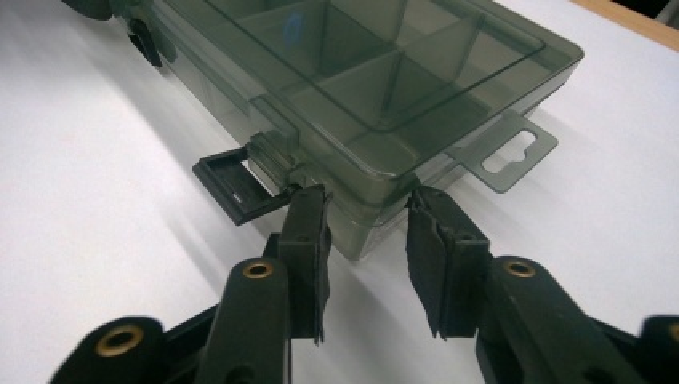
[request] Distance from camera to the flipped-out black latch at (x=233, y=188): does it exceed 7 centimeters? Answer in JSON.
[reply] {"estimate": true}
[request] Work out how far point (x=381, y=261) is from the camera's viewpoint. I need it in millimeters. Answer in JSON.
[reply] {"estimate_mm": 131}
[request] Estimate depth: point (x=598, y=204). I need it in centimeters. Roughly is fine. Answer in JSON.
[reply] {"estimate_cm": 16}
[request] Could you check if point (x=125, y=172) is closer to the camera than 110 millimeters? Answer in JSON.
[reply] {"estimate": false}
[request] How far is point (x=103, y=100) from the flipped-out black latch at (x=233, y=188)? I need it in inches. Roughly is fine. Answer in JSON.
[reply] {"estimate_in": 4}
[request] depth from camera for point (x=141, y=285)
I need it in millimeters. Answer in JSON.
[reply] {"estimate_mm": 117}
